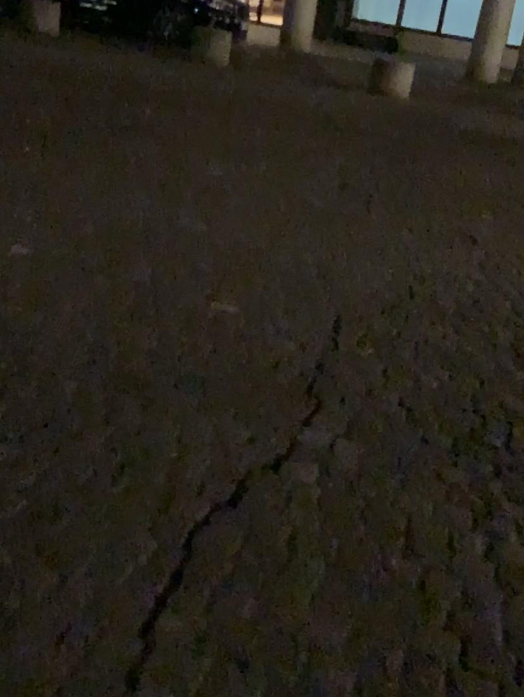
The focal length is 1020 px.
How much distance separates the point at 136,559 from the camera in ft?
6.88

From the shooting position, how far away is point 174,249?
4196mm

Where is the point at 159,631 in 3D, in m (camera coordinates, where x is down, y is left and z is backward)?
(0.52, 0.19, -1.90)

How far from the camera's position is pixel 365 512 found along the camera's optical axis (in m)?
2.43

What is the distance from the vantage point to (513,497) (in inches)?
104

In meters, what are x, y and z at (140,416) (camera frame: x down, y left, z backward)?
(0.18, 0.32, -2.71)

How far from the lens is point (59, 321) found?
3.23m

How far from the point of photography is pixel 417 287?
4240 millimetres

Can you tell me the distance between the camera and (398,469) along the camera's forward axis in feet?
8.78

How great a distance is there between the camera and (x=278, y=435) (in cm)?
275

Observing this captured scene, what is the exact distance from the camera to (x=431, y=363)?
3433 millimetres

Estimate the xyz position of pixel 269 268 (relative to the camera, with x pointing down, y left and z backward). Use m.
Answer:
(-0.33, -0.03, -4.17)
